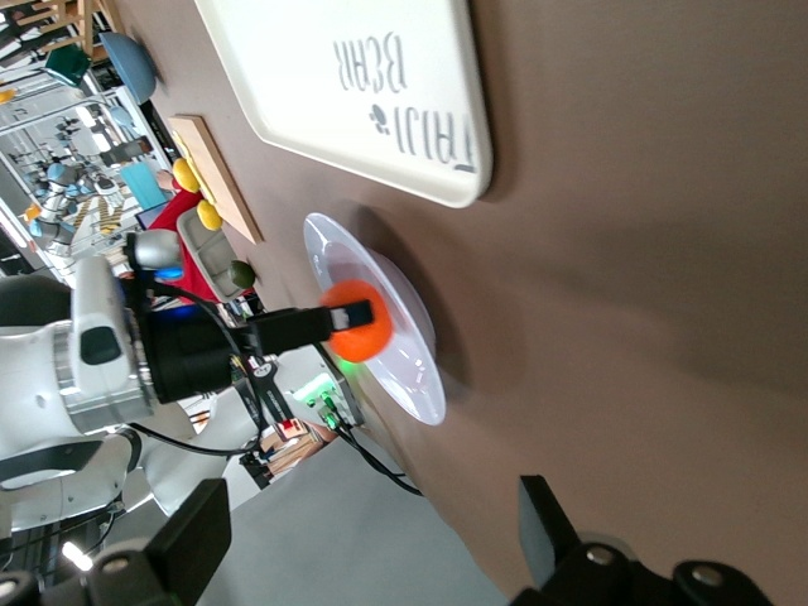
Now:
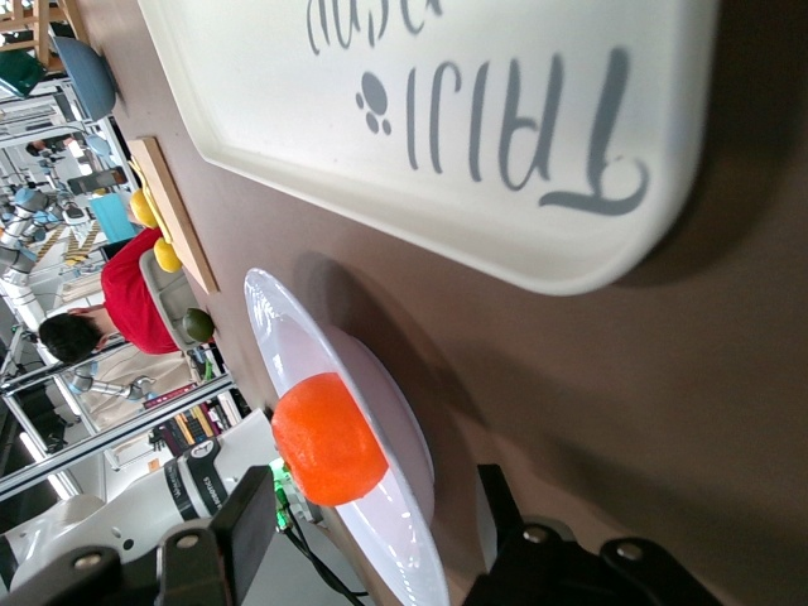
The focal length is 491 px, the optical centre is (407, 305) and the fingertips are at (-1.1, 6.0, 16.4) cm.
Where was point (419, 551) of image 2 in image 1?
[427, 382]
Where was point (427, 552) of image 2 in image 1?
[433, 380]
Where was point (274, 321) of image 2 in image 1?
[326, 247]
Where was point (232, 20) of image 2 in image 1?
[288, 59]
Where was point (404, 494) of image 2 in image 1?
[417, 341]
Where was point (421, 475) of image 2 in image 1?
[426, 330]
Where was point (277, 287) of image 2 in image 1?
[330, 222]
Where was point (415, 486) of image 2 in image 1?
[423, 334]
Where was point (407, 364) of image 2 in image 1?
[412, 264]
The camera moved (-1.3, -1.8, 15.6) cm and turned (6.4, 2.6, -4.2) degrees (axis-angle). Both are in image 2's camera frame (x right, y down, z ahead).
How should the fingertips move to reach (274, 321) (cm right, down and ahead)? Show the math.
Same point in image 1: (326, 247)
Lens distortion: small
Corrected for the turn = (326, 247) rotated by (-6.4, -2.6, 4.2) degrees = (306, 295)
Parallax in x = 306 - 274 = 32 px
Pixels from centre = 306 - 407 = -101 px
Depth = (focal length × move right - pixels from centre × move ahead) / parallax = (491 × (-1.3) - (-101) × 15.6) / 32 = (-638.3 - (-1575.6)) / 32 = 937.3 / 32 = 29.3 cm
Right of the camera = (x - centre x) × depth / focal length = (274 - 407) × 29.3 / 491 = -7.9 cm
Down from the camera = (y - centre y) × depth / focal length = (321 - 305) × 29.3 / 491 = 1.0 cm
From the fingertips = (right, down, depth) - fingertips = (-7.9, 1.0, 29.3) - (-1.1, 6.0, 16.4) = (-6.8, -5.0, 12.9) cm
Between the fingers? no
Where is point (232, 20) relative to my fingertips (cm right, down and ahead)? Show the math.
Same point in image 1: (288, 59)
Lens distortion: small
Corrected for the turn = (288, 59) rotated by (-6.4, -2.6, 4.2) degrees = (286, 114)
Parallax in y = 114 - 20 = 94 px
Pixels from centre = 114 - 305 = -191 px
Depth = (focal length × move down - pixels from centre × move ahead) / parallax = (491 × (-1.8) - (-191) × 15.6) / 94 = (-883.8 - (-2979.6)) / 94 = 2095.8 / 94 = 22.3 cm
Right of the camera ≈ -8.0 cm
Down from the camera ≈ -13.1 cm
From the fingertips = (right, down, depth) - fingertips = (-8.0, -13.1, 22.3) - (-1.1, 6.0, 16.4) = (-6.9, -19.1, 5.9) cm
Between the fingers? no
